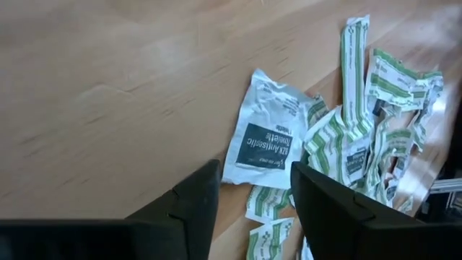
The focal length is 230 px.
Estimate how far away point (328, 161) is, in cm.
15.9
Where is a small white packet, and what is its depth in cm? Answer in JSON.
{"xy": [268, 198], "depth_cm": 13.2}
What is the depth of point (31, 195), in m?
0.07
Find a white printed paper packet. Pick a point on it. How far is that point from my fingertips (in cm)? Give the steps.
Where the fingertips would meet: pixel (254, 173), depth ≈ 11.0 cm
White printed paper packet: pixel (278, 108), depth ≈ 11.4 cm
Forward = object depth - fingertip depth = 11.4 - 11.0 = 0.4 cm
Right of the fingertips ≈ 1.2 cm
Down from the fingertips ≈ -3.1 cm
Straight-line distance = √(forward² + right² + down²) = √(0.4² + 1.2² + (-3.1)²) = 3.3 cm
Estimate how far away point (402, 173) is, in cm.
28.7
